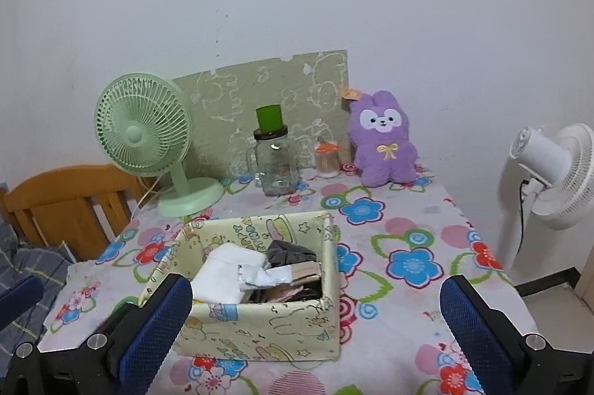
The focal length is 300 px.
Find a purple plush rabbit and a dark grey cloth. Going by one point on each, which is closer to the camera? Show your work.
Purple plush rabbit: at (378, 127), depth ~ 61.3 cm
Dark grey cloth: at (281, 252), depth ~ 34.3 cm
Comparison: 34.3 < 61.3
Closer to the camera: dark grey cloth
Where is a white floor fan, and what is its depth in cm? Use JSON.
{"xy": [567, 167], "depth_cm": 53.7}
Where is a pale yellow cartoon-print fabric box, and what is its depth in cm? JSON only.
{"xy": [289, 331], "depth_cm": 24.9}
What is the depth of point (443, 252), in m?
0.41
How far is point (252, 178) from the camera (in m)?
0.74
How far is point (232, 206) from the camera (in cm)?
62.9
